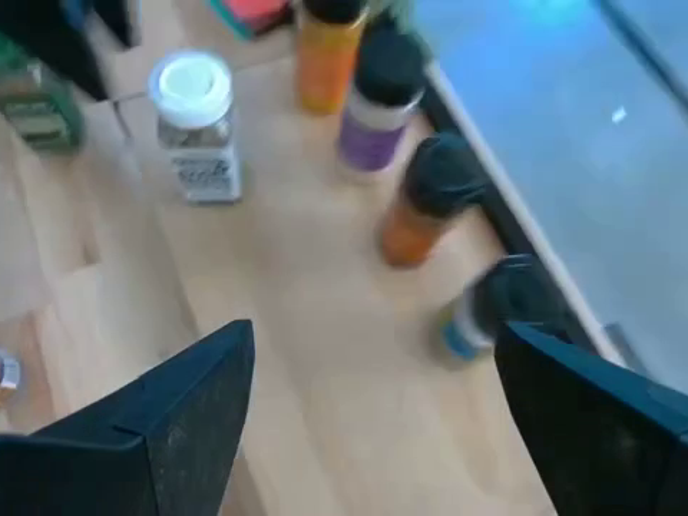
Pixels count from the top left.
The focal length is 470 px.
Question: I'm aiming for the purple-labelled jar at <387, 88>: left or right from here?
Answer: right

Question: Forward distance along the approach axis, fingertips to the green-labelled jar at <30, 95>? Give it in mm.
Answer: 259 mm

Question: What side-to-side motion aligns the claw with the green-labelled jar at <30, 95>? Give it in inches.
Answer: 9 in left

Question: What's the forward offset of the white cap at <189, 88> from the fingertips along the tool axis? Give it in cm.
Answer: 18 cm

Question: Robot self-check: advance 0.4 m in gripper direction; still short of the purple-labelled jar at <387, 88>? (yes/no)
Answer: no

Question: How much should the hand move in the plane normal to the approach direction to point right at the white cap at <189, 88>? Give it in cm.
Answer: 9 cm left / 5 cm up

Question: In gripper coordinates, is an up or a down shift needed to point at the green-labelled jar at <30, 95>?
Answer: up

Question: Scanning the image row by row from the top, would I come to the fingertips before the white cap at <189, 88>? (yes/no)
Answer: no

